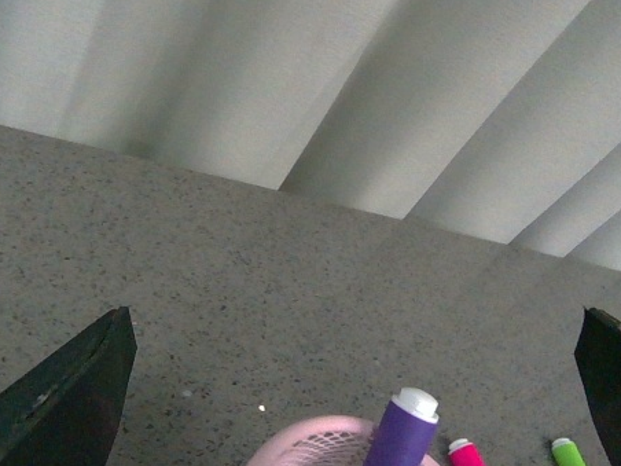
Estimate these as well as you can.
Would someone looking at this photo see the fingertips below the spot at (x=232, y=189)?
Yes.
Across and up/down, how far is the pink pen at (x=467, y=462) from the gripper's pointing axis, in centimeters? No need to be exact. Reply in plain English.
To line the gripper up with the pink pen at (x=467, y=462) in its own frame, it should move 9 cm right and 21 cm down.
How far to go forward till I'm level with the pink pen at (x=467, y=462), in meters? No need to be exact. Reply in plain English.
Along the gripper's pointing direction, the pink pen at (x=467, y=462) lies ahead of the fingertips by 0.13 m.
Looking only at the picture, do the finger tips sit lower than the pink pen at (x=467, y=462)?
No.
